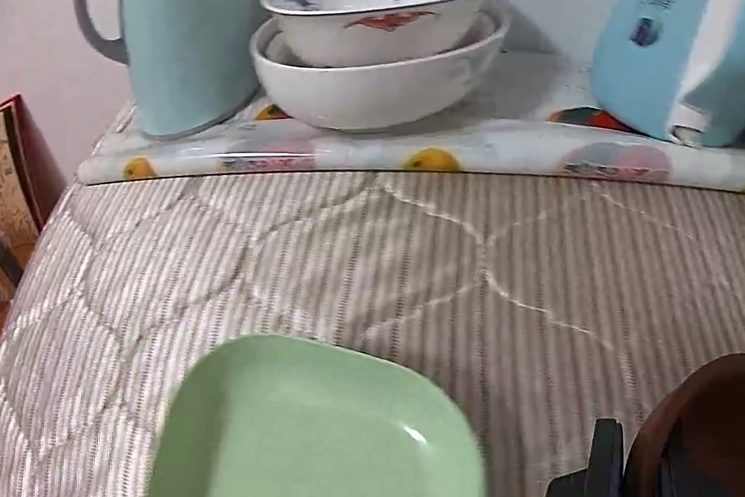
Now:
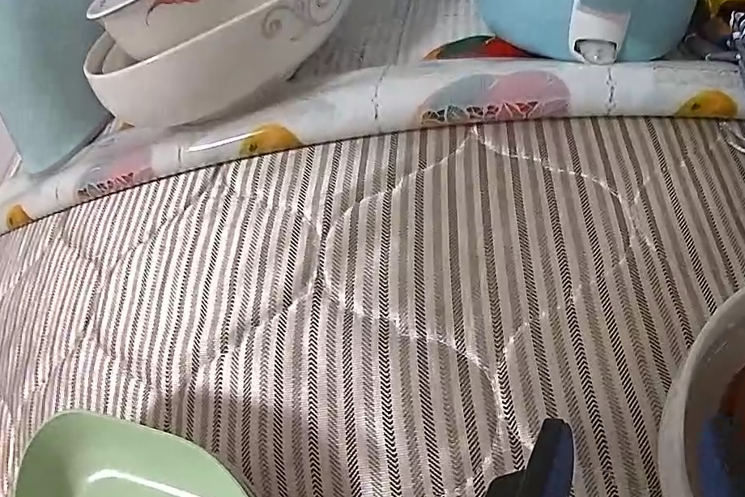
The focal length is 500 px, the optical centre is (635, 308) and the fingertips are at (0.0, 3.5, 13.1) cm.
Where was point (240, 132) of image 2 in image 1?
[408, 150]
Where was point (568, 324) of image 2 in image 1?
[673, 330]
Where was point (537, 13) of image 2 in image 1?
[644, 99]
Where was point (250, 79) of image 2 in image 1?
[423, 109]
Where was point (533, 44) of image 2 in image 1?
[634, 122]
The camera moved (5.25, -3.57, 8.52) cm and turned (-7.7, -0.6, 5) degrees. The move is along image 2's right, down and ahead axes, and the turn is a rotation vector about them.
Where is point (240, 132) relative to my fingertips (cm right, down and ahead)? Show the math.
Match in image 1: (408, 150)
Lens distortion: too large to triangulate
Estimated depth ≈ 18.9 cm
Right of the camera ≈ -20.8 cm
Down from the camera ≈ -9.3 cm
Offset = (right, down, depth) − fingertips = (-20.8, -9.3, 18.9) − (0.0, 3.5, 13.1) = (-20.8, -12.8, 5.8) cm
Between the fingers? no
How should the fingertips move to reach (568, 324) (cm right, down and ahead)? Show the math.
Match in image 1: (673, 330)
Lens distortion: small
Without the rotation = (673, 330) rotated by (7.7, 0.6, -5) degrees = (677, 259)
Disparity in x = 677 − 568 = 109 px
Pixels from centre = 677 − 635 = 42 px
Depth = (focal length × move right − pixels from centre × move ahead) / disparity = (500 × 5.25 − 42 × 8.52) / 109 = (2625 − 357.84) / 109 = 2267.16 / 109 = 20.8 cm
Right of the camera = (x − centre x) × depth / focal length = (568 − 635) × 20.8 / 500 = -2.8 cm
Down from the camera = (y − centre y) × depth / focal length = (324 − 308) × 20.8 / 500 = 0.7 cm
Offset = (right, down, depth) − fingertips = (-2.8, 0.7, 20.8) − (0.0, 3.5, 13.1) = (-2.8, -2.8, 7.7) cm
Between the fingers? no
